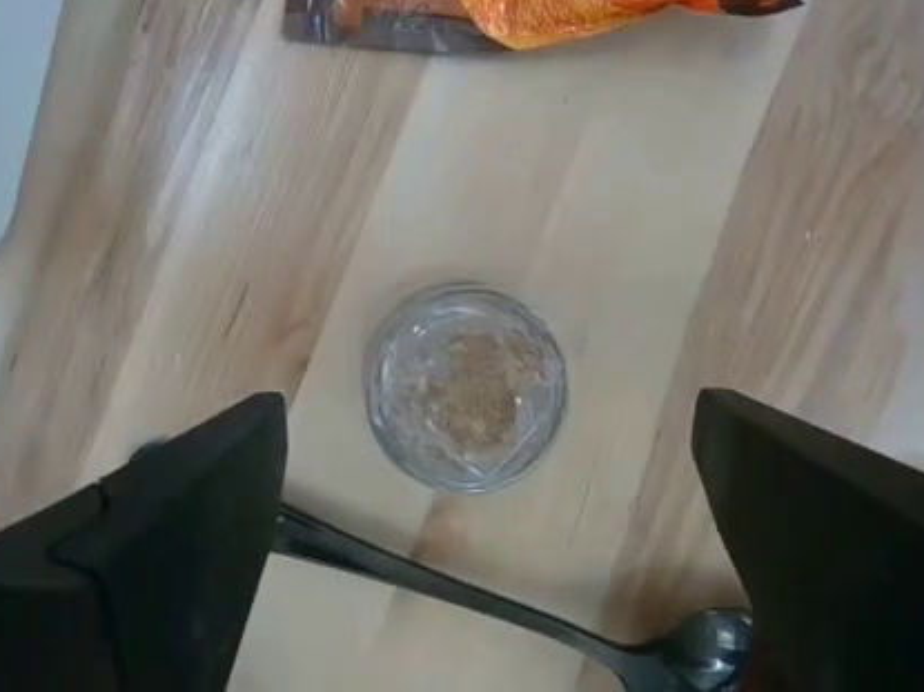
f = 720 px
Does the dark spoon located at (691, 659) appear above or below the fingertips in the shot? The dark spoon located at (691, 659) appears below the fingertips in the shot.
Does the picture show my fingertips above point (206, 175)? No.
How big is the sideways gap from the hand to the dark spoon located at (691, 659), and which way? Looks like 5.9 centimeters to the right.
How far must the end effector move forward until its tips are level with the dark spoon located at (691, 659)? About 5.4 centimeters.
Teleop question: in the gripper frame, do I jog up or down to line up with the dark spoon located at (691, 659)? You'd move down.
